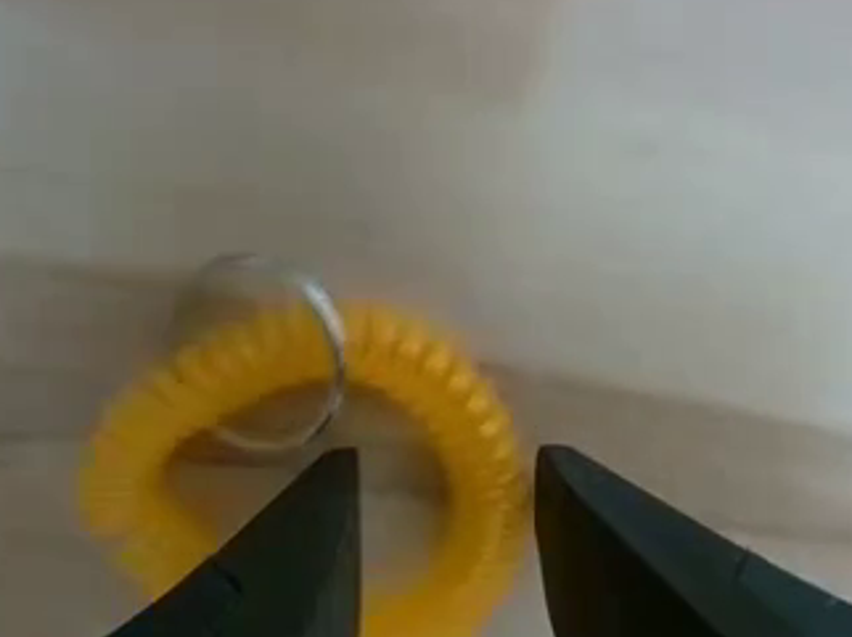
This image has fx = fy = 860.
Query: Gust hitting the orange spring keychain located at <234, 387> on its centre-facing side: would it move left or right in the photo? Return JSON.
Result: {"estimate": "left"}
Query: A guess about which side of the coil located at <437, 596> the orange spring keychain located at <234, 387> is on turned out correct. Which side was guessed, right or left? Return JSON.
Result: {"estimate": "left"}
